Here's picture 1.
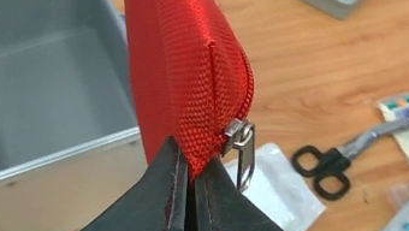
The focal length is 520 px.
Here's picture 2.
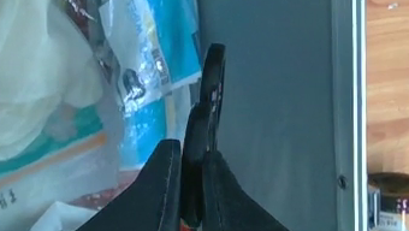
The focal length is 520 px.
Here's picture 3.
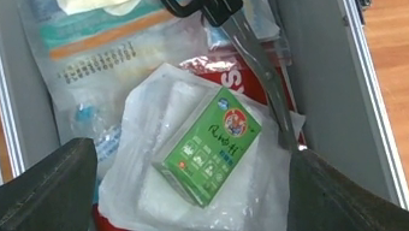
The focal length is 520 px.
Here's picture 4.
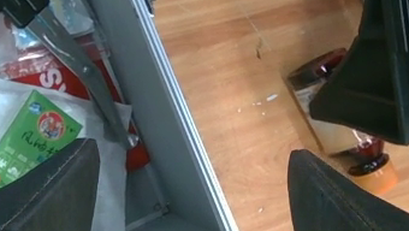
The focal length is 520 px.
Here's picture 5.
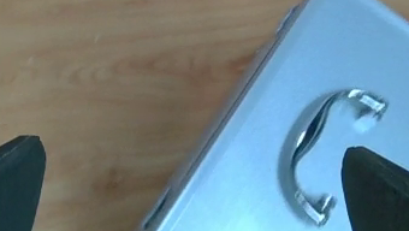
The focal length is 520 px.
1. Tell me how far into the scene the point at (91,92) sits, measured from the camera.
47 cm
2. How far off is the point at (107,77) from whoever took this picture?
48 cm
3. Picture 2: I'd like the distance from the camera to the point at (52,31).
16 cm
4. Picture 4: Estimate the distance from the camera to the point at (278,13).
38 cm
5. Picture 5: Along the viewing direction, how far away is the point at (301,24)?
36 cm
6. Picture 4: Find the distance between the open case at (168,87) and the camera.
23 cm
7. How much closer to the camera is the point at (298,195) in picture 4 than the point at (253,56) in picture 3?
18 cm
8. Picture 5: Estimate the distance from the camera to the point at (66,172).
45 cm
